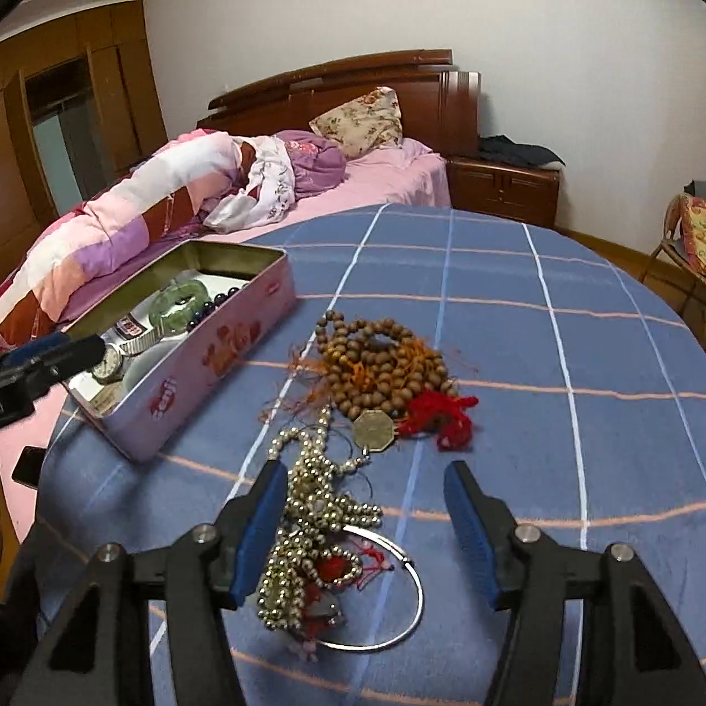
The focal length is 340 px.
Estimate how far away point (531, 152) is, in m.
1.219
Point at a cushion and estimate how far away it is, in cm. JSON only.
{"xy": [364, 124], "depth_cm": 128.0}
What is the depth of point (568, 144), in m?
1.211
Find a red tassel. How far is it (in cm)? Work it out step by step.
Position in the image: (438, 413)
Opposite edges: (407, 413), (472, 426)
Apparent size = √((472 - 407)² + (426 - 413)²) = 66 px
Physical size ≈ 3.6 cm
Distance = focal length · physical size / apparent size = 340 · 3.6 / 66 = 18.5 cm
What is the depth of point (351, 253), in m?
0.333
